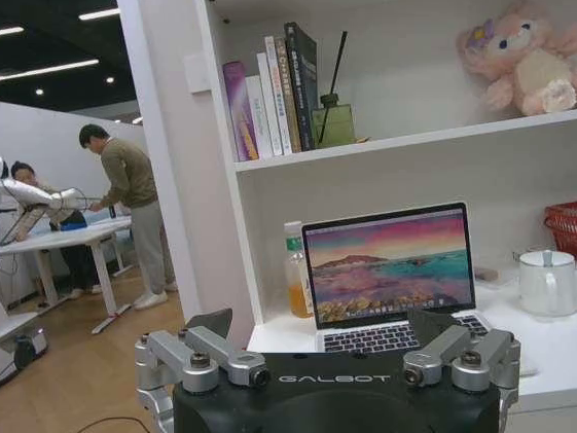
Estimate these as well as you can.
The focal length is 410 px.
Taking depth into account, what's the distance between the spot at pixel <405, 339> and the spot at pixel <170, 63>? Approximately 0.854 m.
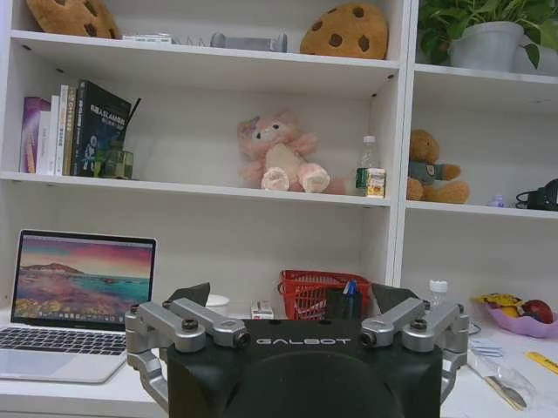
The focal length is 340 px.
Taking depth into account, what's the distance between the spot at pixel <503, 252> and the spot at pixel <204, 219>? Approximately 0.971 m.
